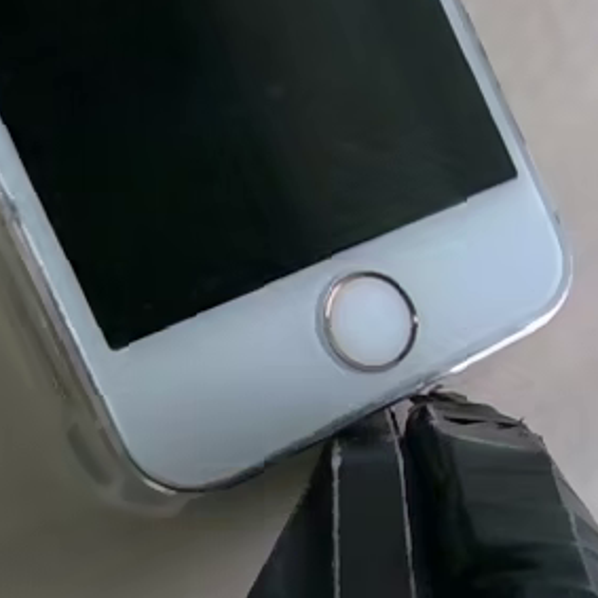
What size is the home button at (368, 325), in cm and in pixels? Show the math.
True size ≈ 1.1 cm
Edges: (345, 278), (390, 368)
Apparent size = √((390 − 345)² + (368 − 278)²) = 101 px
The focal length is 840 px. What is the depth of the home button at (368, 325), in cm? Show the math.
Distance = focal length × true size ÷ apparent size = 840 × 1.1 ÷ 101 = 9.1 cm
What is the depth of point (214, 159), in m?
0.087
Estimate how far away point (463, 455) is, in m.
0.073
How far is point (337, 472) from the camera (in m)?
0.073
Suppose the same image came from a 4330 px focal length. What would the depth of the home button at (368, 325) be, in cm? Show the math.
Distance = focal length × true size ÷ apparent size = 4330 × 1.1 ÷ 101 = 47.2 cm
